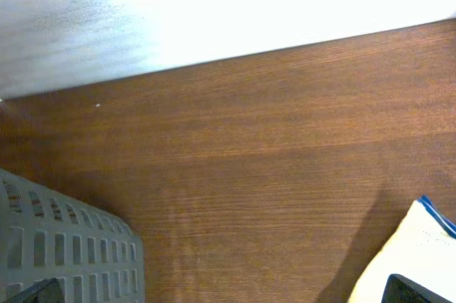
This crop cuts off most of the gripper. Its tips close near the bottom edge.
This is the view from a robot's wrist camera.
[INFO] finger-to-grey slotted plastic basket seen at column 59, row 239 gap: 23.9 cm
